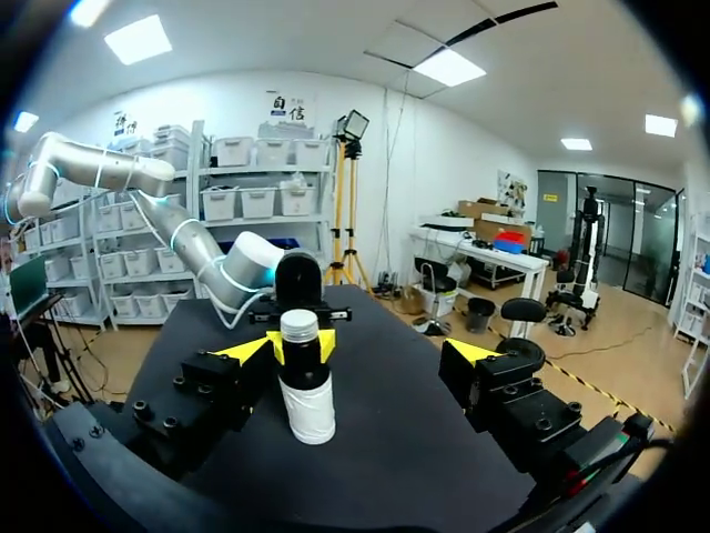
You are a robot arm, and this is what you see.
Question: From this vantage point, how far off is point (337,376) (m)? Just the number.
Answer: 0.41

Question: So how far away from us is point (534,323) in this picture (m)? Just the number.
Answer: 1.96

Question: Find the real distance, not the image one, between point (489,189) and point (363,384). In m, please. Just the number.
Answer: 3.99

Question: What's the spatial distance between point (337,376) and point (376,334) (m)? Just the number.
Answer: 0.18

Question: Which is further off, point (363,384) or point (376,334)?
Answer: point (376,334)

